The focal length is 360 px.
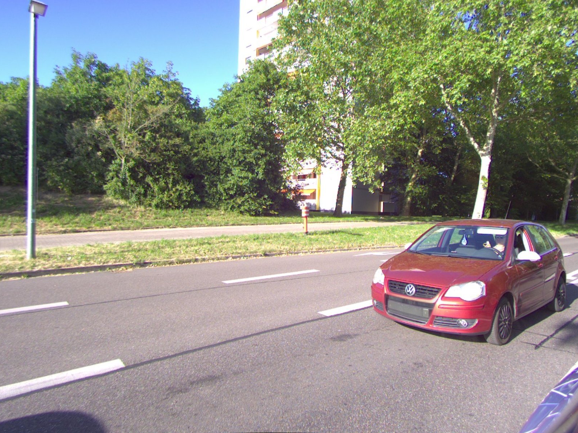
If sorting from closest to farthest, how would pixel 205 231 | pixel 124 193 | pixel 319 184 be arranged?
pixel 205 231 < pixel 124 193 < pixel 319 184

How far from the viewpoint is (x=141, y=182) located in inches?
766

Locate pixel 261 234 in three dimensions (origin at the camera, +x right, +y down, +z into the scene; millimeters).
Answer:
(-1111, 717, 14537)

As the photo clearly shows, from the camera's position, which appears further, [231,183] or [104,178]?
[231,183]

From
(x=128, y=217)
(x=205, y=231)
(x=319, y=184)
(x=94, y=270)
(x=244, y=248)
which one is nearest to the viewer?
(x=94, y=270)

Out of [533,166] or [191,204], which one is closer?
[191,204]

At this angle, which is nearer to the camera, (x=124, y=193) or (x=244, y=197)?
(x=124, y=193)

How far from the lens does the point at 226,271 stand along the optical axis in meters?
8.91

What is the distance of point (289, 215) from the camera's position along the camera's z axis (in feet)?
78.5

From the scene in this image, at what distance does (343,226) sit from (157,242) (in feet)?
37.0

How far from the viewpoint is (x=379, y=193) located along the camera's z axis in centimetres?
5017

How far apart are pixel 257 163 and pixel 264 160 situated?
45 cm

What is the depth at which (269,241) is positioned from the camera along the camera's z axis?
13.6m

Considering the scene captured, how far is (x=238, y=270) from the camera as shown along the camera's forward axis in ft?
30.0

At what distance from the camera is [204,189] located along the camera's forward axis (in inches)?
864

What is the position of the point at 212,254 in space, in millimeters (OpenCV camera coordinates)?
(-2366, 1122, 11056)

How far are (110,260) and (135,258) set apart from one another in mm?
648

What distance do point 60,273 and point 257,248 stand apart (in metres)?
5.86

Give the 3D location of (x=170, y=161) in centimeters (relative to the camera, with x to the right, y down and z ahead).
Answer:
(-676, -304, 2021)

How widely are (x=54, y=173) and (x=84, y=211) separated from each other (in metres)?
2.95

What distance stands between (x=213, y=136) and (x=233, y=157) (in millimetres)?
2276

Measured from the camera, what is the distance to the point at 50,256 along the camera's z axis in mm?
9008

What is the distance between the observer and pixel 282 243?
13.5 meters
